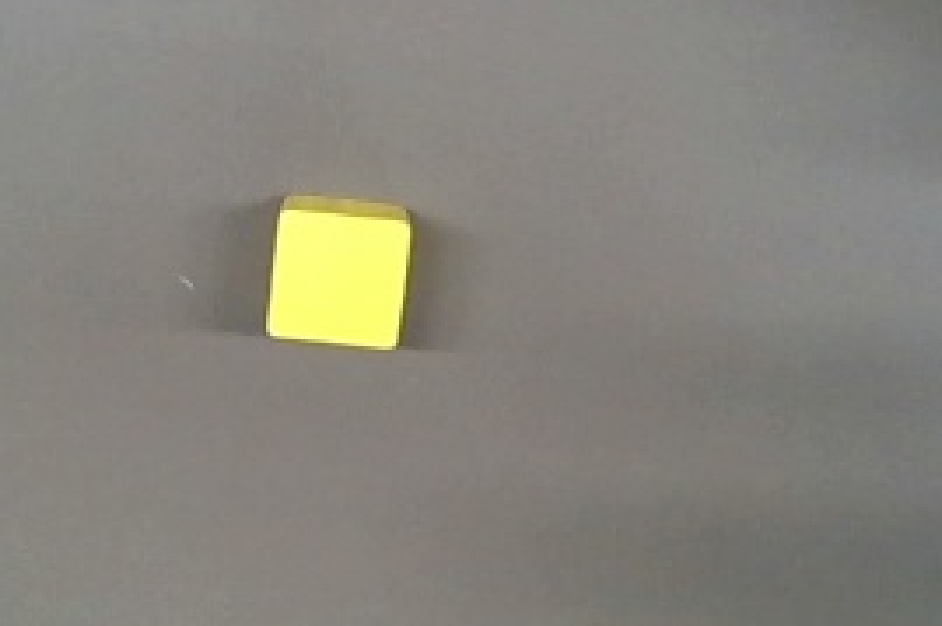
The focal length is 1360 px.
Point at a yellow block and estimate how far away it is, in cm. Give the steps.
Position in the image: (341, 253)
Edges: (332, 341), (347, 202)
Apparent span = √((347 - 332)² + (341 - 202)²) = 140 px
Real span ≈ 5.5 cm
Depth = focal length × real span / apparent span = 1360 × 5.5 / 140 = 53.4 cm
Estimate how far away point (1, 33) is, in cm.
54.7
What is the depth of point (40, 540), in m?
0.579
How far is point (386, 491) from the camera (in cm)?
57.4
